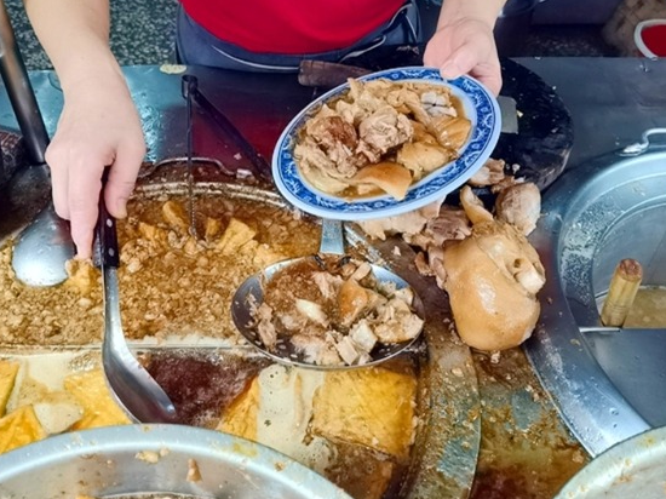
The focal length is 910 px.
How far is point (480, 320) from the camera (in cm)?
79.6
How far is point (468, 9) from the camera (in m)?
0.995
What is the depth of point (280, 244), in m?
0.923
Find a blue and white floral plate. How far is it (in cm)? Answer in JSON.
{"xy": [418, 190], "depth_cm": 83.3}
